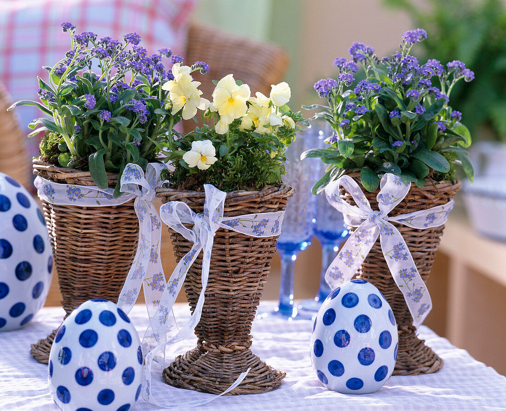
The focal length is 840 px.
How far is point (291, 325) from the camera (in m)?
0.95
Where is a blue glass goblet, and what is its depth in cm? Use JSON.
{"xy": [296, 217], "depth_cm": 95.3}
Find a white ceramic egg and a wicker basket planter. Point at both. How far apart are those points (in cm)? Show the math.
White ceramic egg: at (354, 339), depth ≈ 73.1 cm
Wicker basket planter: at (227, 298), depth ≈ 74.6 cm
Gap in the image plane ≈ 11.6 cm
Depth gap = 74.6 - 73.1 = 1.5 cm
Distance = sqrt(gap in the image plane^2 + depth gap^2) = sqrt(11.6^2 + 1.5^2) = 11.7 cm
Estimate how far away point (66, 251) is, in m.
0.80
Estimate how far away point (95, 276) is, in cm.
80.7
